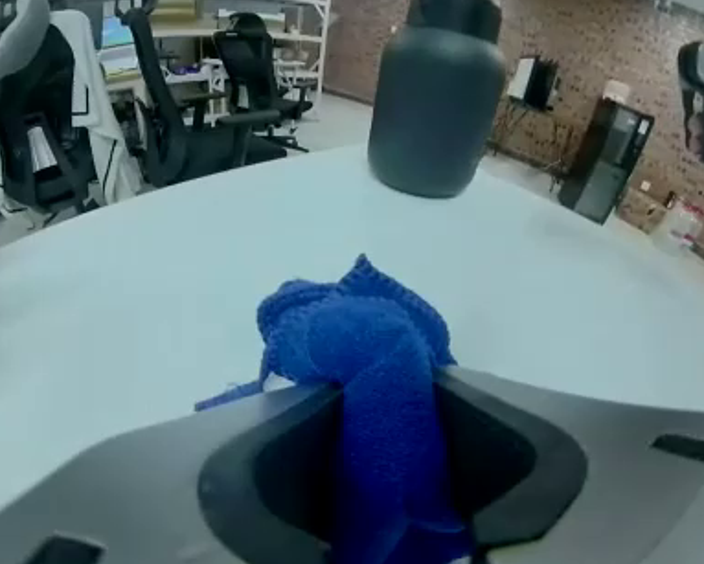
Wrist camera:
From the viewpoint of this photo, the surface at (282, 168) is 302 mm away.
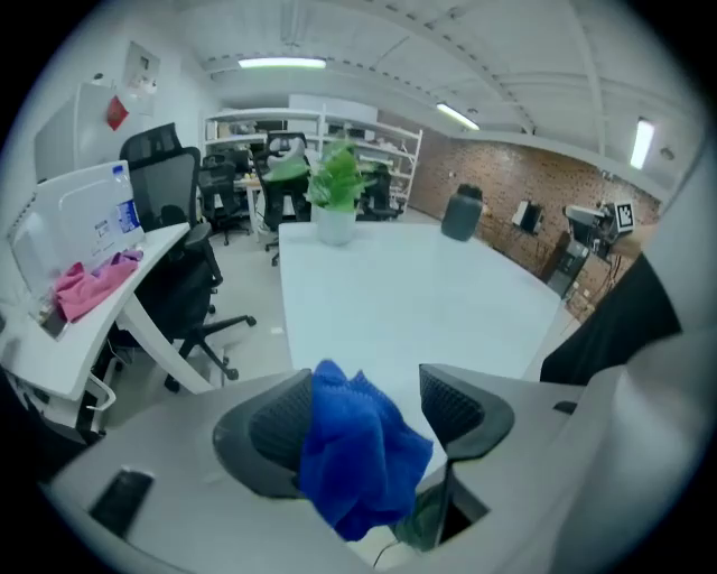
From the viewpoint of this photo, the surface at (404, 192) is 3445 mm away.
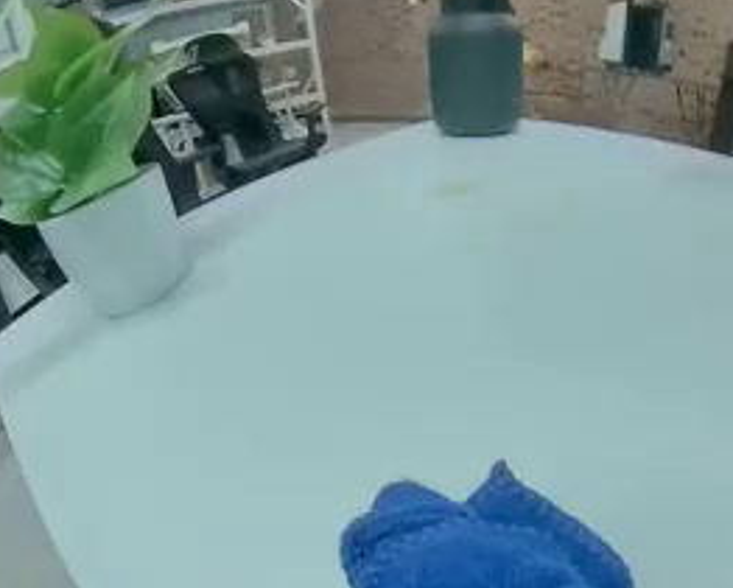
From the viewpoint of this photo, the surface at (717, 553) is 86 mm away.
